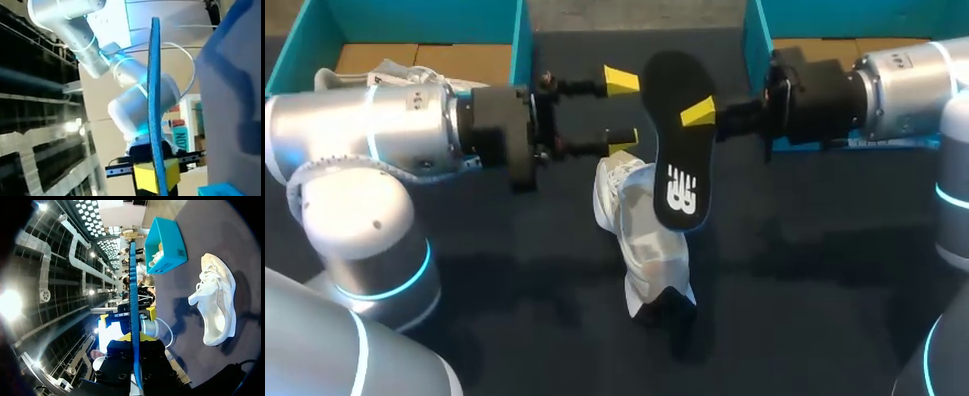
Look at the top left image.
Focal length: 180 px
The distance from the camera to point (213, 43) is 0.69 meters.
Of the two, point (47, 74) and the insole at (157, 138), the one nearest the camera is the insole at (157, 138).
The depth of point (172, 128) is 1.71 meters.
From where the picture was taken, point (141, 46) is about 2.13 meters away.
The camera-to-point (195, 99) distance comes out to 1.69 meters.
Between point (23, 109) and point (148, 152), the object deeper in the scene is point (23, 109).
